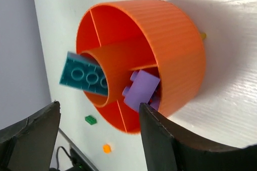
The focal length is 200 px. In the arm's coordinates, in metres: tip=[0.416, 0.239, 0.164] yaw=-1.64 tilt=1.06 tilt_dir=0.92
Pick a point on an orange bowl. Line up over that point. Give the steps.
Orange bowl: at (177, 52)
Spot straight below the gripper: (133, 95)
Gap right in the picture ~ 0.005 m
Gap up in the picture ~ 0.031 m
Picture right, in the arm's axes = (cos(yaw), sin(yaw)) = (cos(-1.64), sin(-1.64)) = (-0.069, -0.998)
Picture up, in the arm's axes = (-sin(yaw), cos(yaw)) = (0.998, -0.069)
Move = gap right * picture right + gap up * picture up = 0.005 * (-0.069, -0.998) + 0.031 * (0.998, -0.069) = (0.031, -0.007) m
New position = tip + move = (0.416, 0.239) + (0.031, -0.007) = (0.447, 0.232) m
Distance to move = sqrt(0.031**2 + (-0.007)**2) = 0.032 m
Already lined up (within 0.02 m)? 0.032 >= 0.02, so no
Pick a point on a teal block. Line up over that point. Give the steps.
Teal block: at (84, 77)
Spot straight below the gripper: (133, 95)
Gap right in the picture ~ -0.063 m
Gap up in the picture ~ 0.001 m
Picture right, in the arm's axes = (cos(yaw), sin(yaw)) = (cos(-1.64), sin(-1.64)) = (-0.069, -0.998)
Picture up, in the arm's axes = (-sin(yaw), cos(yaw)) = (0.998, -0.069)
Move = gap right * picture right + gap up * picture up = -0.063 * (-0.069, -0.998) + 0.001 * (0.998, -0.069) = (0.005, 0.063) m
New position = tip + move = (0.416, 0.239) + (0.005, 0.063) = (0.421, 0.302) m
Distance to move = sqrt(0.005**2 + 0.063**2) = 0.063 m
Already lined up (within 0.02 m)? 0.063 >= 0.02, so no
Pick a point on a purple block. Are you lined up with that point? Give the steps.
Purple block: at (142, 88)
Spot straight below the gripper: (133, 95)
Gap right in the picture ~ 0.006 m
Gap up in the picture ~ 0.008 m
Picture right, in the arm's axes = (cos(yaw), sin(yaw)) = (cos(-1.64), sin(-1.64)) = (-0.069, -0.998)
Picture up, in the arm's axes = (-sin(yaw), cos(yaw)) = (0.998, -0.069)
Move = gap right * picture right + gap up * picture up = 0.006 * (-0.069, -0.998) + 0.008 * (0.998, -0.069) = (0.008, -0.007) m
New position = tip + move = (0.416, 0.239) + (0.008, -0.007) = (0.424, 0.232) m
Distance to move = sqrt(0.008**2 + (-0.007)**2) = 0.011 m
Lined up (within 0.02 m)? 0.011 < 0.02, so yes
